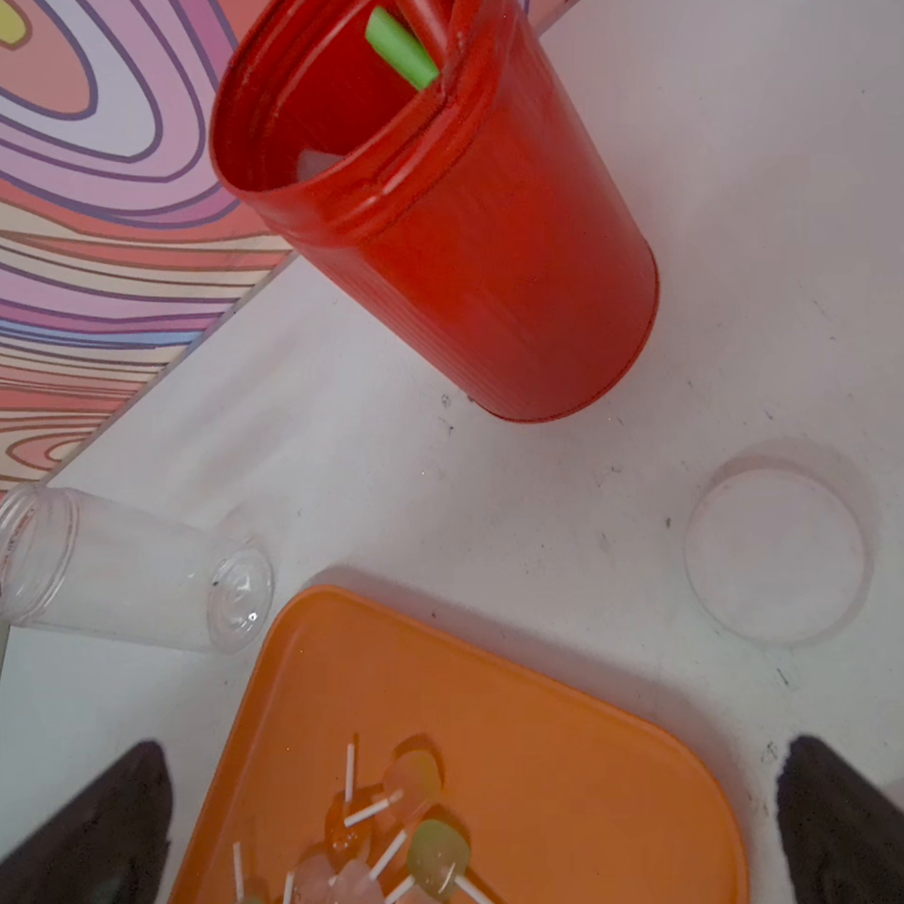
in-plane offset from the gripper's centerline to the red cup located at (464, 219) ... 0.7 cm to the left and 5.3 cm up.
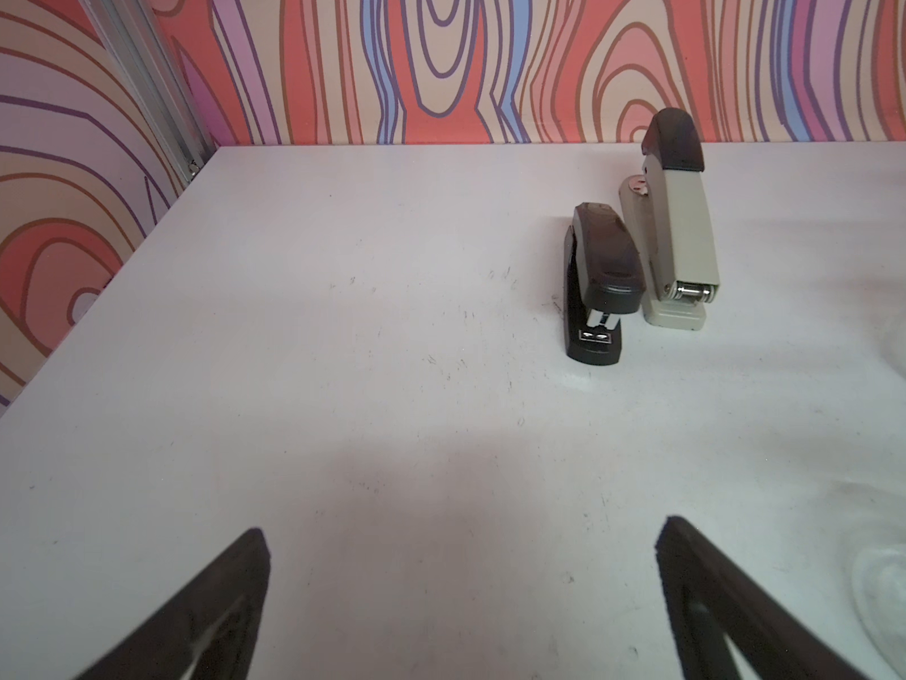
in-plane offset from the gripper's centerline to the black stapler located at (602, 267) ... 7.8 cm to the right and 2.9 cm up.
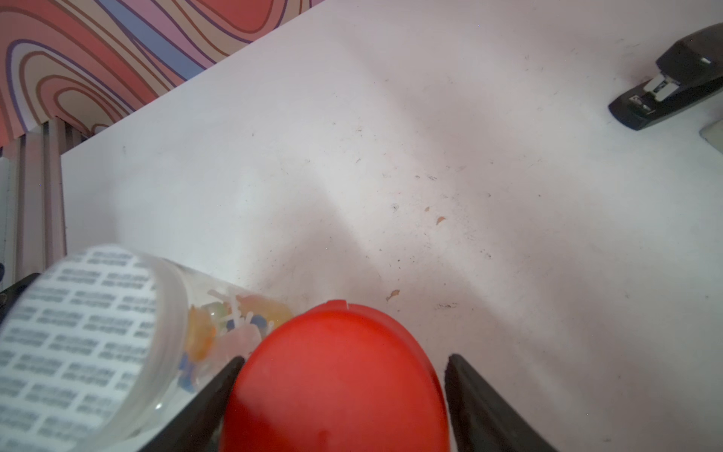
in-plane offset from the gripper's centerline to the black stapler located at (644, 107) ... 21.0 cm to the right and 7.7 cm up.
